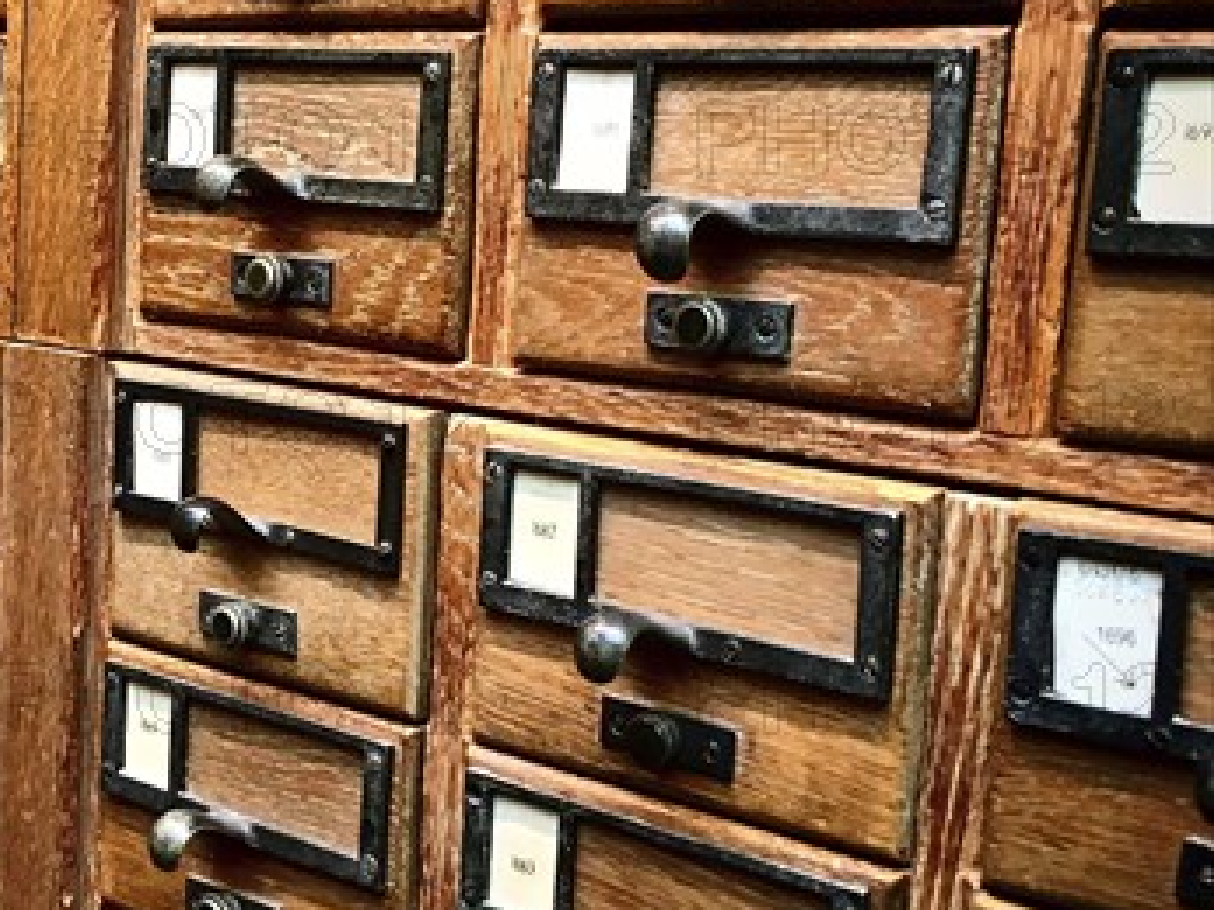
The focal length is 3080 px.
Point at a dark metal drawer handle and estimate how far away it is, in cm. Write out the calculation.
Pixel: (624, 635)
Edge pixels: (575, 649), (697, 631)
Span in pixels = √((697 - 575)² + (649 - 631)²) = 123 px
Physical span ≈ 3.6 cm
Distance = focal length · physical span / span in pixels = 3080 · 3.6 / 123 = 90.1 cm
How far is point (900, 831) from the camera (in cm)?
86.8
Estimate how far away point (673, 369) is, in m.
0.91
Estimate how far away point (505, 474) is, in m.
0.96
